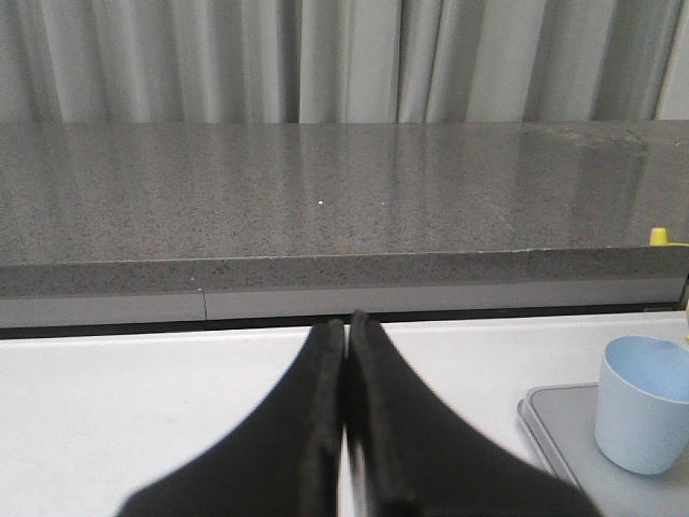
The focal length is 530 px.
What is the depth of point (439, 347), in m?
0.596
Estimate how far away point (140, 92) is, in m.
1.090
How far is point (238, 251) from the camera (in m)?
0.592
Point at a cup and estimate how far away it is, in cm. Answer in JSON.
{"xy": [647, 404], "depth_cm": 36.3}
